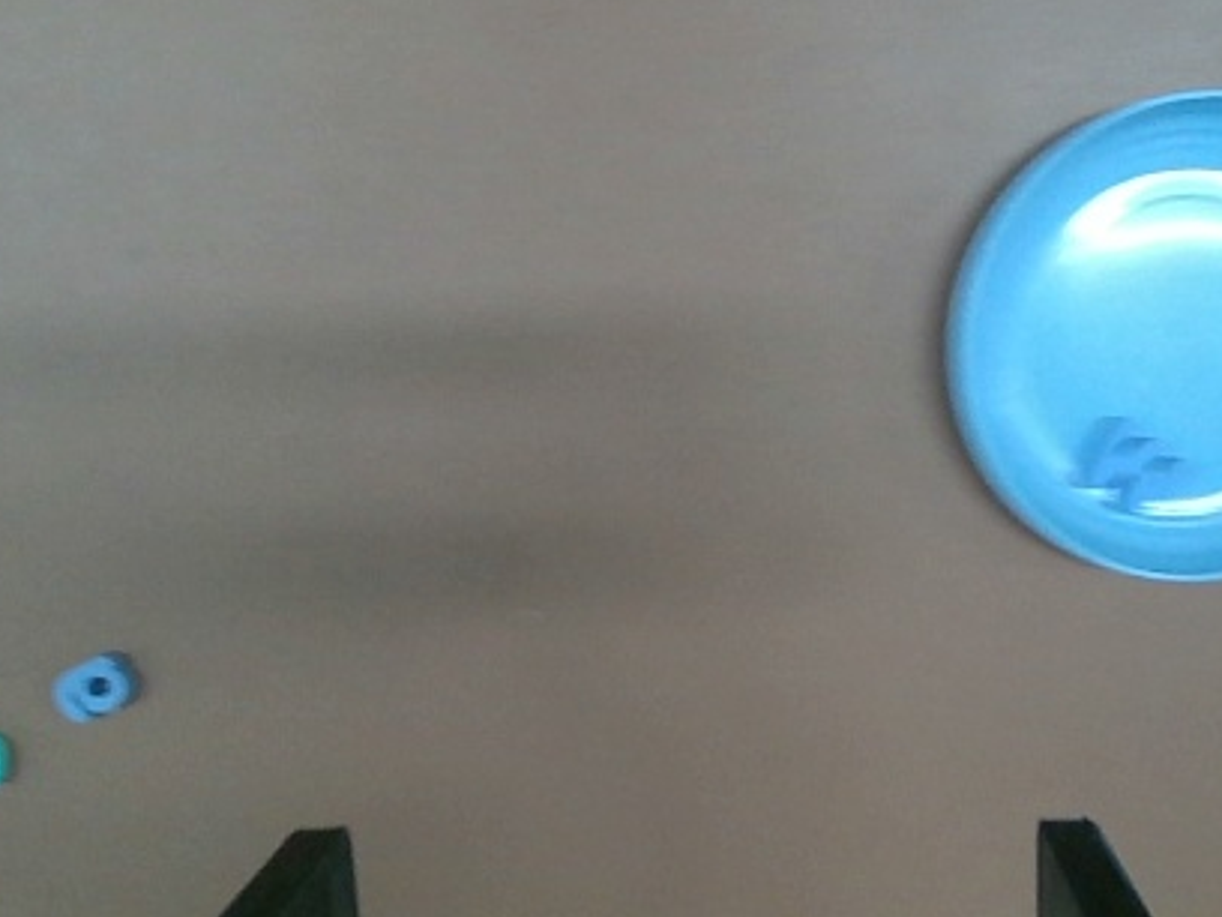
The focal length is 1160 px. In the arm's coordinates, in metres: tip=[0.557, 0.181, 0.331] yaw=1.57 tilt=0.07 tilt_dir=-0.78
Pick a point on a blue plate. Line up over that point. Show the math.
Blue plate: pixel (1208, 340)
Going straight down, the gripper lands at: (783, 425)
Error right in the image ~ 0.178 m
Error up in the image ~ 0.035 m
Image right, in the arm's axes = (cos(yaw), sin(yaw)) = (cos(1.57), sin(1.57)) = (0.001, 1.000)
Image up, in the arm's axes = (-sin(yaw), cos(yaw)) = (-1.000, 0.001)
Move = error right * image right + error up * image up = 0.178 * (0.001, 1.000) + 0.035 * (-1.000, 0.001) = (-0.035, 0.178) m
Goal = tip + move = (0.557, 0.181) + (-0.035, 0.178) = (0.522, 0.359) m
Distance to move = sqrt((-0.035)**2 + 0.178**2) = 0.181 m
Lined up before the move (within 0.02 m)? 0.181 >= 0.02, so no
